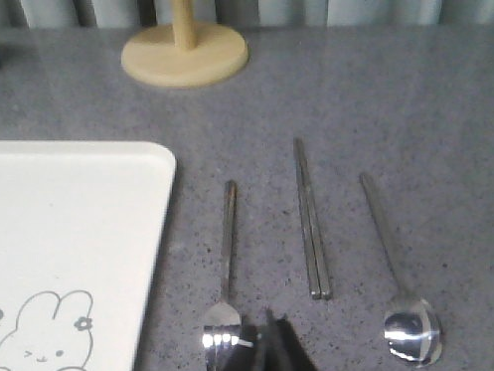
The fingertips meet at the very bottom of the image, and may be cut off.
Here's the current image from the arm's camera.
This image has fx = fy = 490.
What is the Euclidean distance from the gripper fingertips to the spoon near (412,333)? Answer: Roughly 8.8in.
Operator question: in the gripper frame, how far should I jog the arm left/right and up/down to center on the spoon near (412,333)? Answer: Right by 3.7in / down by 4.1in.
